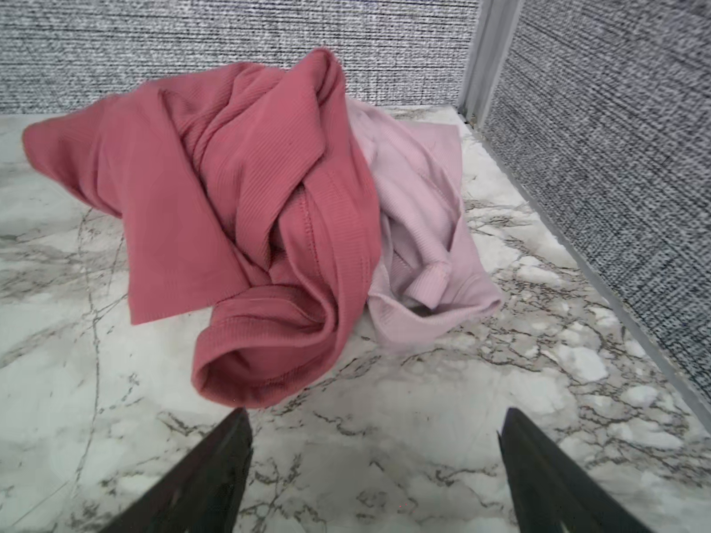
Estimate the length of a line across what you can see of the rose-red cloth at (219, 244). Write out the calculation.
Real size ≈ 18.7 cm
Edges: (174, 77), (264, 405)
Apparent size = sqrt((264 - 174)^2 + (405 - 77)^2) = 340 px
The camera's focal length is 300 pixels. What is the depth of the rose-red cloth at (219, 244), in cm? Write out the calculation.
Depth = focal length * real size / apparent size = 300 * 18.7 / 340 = 16.5 cm
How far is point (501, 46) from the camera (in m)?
0.398
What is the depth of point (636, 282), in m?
0.270
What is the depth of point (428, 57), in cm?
41.5
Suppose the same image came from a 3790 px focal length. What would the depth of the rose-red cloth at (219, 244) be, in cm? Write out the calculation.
Depth = focal length * real size / apparent size = 3790 * 18.7 / 340 = 208.4 cm
